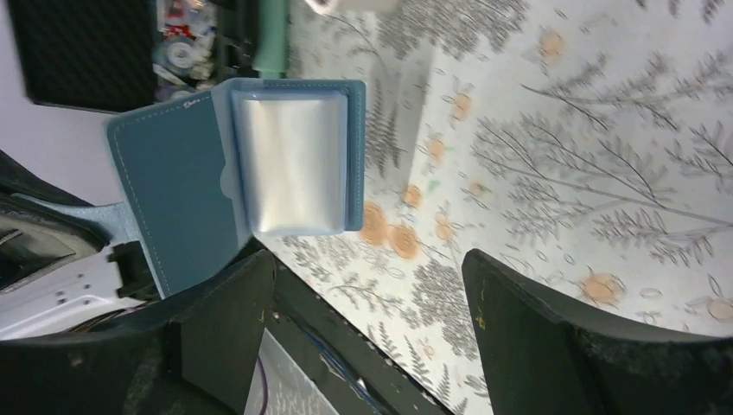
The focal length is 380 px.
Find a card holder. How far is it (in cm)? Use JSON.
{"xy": [238, 157], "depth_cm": 20.2}
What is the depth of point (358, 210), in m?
0.215
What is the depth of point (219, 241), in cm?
19.9
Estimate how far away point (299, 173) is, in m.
0.201
